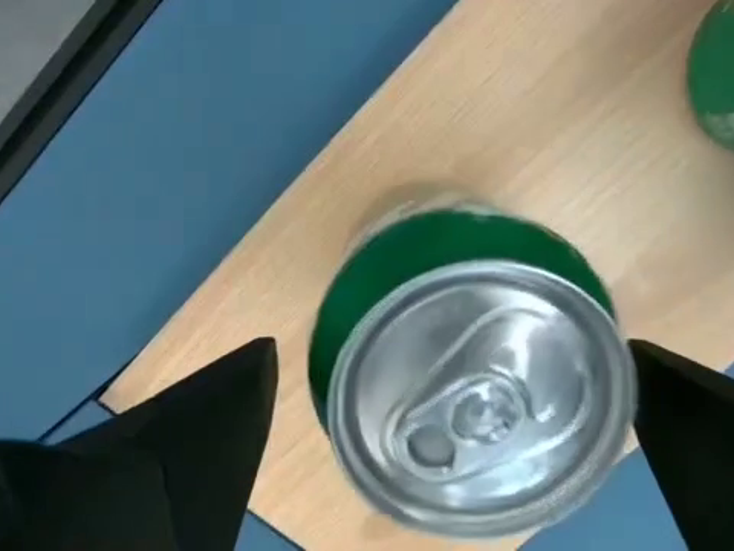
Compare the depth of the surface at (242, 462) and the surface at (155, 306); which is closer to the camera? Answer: the surface at (242, 462)
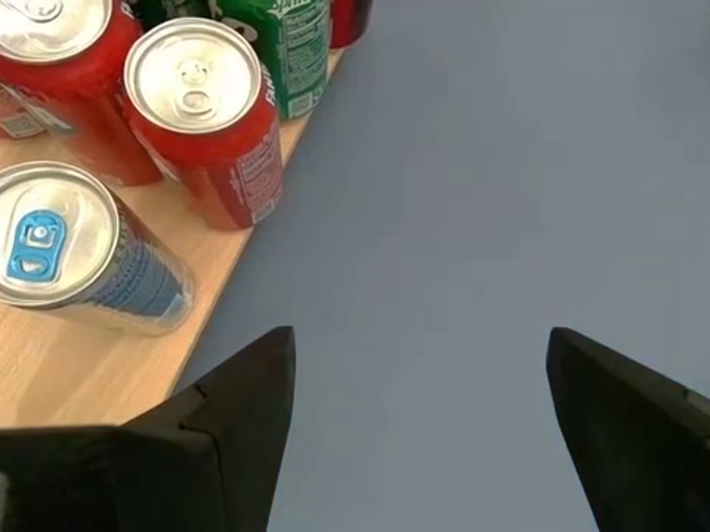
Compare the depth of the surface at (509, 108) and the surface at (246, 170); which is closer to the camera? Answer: the surface at (246, 170)
